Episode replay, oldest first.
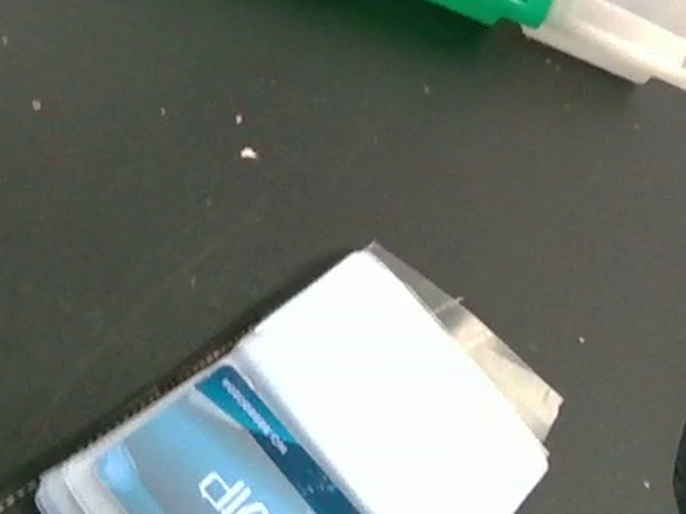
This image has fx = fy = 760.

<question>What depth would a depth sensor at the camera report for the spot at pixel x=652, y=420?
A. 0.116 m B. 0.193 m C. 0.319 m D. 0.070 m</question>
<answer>C</answer>
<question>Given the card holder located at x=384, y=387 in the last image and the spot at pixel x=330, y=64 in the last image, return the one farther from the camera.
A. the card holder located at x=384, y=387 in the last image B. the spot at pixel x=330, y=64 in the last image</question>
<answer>B</answer>
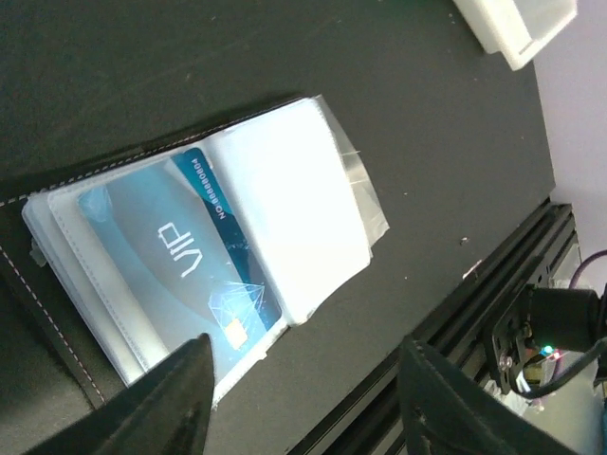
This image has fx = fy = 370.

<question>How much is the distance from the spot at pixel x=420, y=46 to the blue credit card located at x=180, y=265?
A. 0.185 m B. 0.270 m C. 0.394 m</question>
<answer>B</answer>
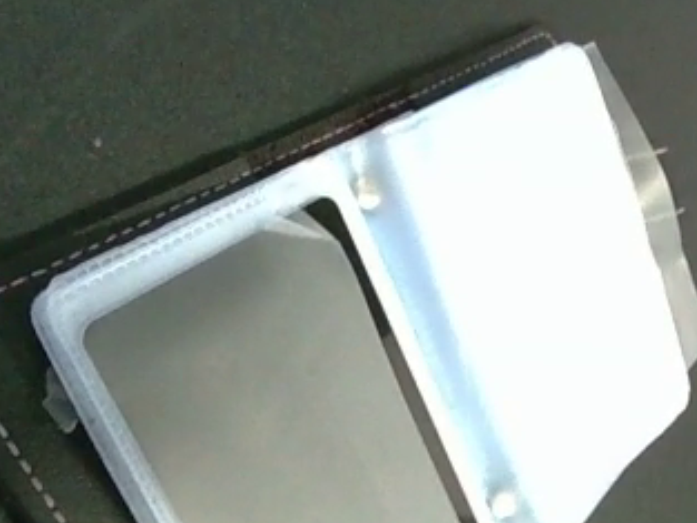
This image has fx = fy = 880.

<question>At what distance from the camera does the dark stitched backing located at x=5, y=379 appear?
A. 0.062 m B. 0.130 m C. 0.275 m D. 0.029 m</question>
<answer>B</answer>
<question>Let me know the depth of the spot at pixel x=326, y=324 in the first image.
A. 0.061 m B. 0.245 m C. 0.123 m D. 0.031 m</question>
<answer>B</answer>
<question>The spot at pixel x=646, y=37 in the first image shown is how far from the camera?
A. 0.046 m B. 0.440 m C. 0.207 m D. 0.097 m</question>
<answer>B</answer>
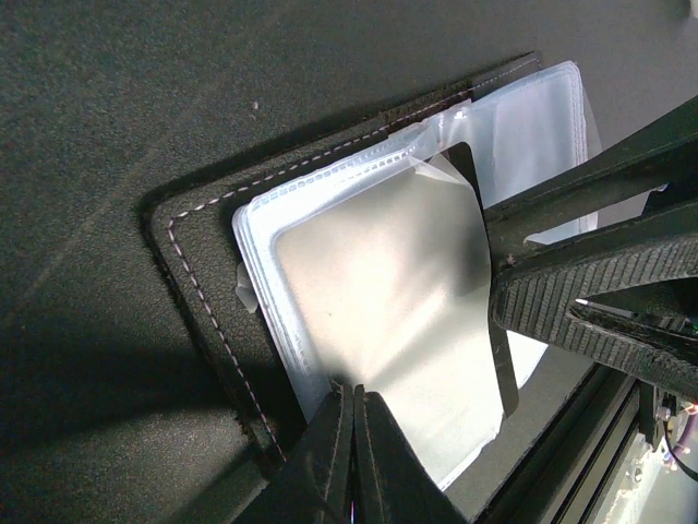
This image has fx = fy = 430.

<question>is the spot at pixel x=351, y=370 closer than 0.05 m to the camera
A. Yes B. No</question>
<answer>B</answer>
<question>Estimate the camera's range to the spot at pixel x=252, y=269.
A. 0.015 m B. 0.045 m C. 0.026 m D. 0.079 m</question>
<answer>D</answer>
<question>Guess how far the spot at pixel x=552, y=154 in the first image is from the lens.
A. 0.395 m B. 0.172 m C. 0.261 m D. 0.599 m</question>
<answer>A</answer>
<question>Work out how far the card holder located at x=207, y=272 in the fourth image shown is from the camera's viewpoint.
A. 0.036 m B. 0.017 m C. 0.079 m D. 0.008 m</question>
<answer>C</answer>
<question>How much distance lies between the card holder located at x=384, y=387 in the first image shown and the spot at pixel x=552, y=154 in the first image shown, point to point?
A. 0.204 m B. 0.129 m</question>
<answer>A</answer>
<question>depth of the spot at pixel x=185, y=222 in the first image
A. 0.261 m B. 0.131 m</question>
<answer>A</answer>
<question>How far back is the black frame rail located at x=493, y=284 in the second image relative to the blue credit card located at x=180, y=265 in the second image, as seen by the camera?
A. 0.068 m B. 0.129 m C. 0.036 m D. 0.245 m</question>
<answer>D</answer>
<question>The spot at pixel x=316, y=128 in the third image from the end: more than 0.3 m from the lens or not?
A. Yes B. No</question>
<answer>B</answer>
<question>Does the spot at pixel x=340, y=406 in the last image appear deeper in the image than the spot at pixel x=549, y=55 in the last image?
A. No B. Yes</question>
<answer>A</answer>
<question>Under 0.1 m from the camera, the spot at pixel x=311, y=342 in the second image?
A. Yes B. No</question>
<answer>B</answer>
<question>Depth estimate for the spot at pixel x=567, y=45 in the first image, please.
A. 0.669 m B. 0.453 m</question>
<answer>B</answer>
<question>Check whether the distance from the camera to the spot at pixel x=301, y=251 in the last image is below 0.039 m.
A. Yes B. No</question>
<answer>B</answer>
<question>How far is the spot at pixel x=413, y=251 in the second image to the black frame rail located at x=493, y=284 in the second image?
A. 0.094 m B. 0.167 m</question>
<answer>B</answer>
